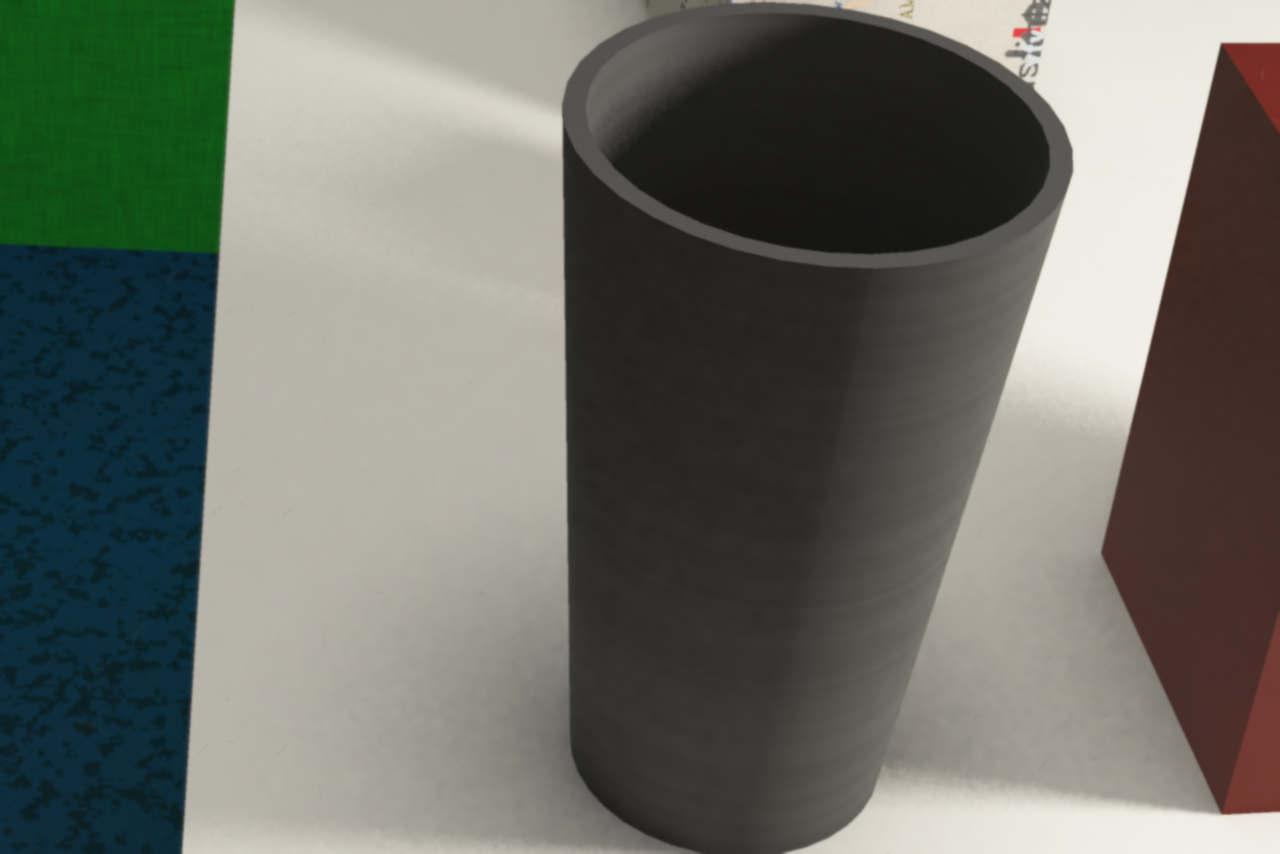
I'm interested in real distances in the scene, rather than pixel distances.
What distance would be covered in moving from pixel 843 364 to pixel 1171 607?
11.5 cm

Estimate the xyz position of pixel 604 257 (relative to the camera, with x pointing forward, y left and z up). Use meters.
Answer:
(0.382, 0.004, 0.021)

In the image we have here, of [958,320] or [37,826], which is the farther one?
[37,826]

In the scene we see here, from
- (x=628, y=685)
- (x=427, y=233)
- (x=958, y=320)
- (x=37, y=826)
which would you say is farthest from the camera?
(x=37, y=826)

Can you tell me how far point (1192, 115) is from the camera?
0.620m

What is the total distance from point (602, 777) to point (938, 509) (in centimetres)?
6.8

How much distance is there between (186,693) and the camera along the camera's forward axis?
106.0 centimetres

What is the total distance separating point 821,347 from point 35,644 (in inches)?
29.24

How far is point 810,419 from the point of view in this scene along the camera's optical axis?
0.381 metres

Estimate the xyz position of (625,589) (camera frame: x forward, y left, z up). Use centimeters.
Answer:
(41.1, 0.2, -2.2)

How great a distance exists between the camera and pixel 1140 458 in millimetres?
481

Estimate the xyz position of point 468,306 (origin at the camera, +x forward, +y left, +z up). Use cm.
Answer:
(54.0, 3.0, 2.1)

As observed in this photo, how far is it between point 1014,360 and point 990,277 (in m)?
0.170

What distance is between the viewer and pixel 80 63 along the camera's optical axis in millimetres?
1226

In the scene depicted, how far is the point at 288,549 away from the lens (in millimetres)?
481

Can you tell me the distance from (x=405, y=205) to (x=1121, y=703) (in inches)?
6.74

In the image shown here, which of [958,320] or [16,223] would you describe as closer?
[958,320]

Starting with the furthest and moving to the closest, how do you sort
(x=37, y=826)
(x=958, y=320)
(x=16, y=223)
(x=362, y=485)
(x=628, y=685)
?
(x=16, y=223), (x=37, y=826), (x=362, y=485), (x=628, y=685), (x=958, y=320)

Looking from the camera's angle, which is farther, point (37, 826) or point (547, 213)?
point (37, 826)

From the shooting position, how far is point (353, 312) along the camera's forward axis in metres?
0.535

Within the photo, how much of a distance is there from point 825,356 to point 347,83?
0.245 meters

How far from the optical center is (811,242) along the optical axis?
17.01 inches

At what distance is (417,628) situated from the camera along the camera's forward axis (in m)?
0.468
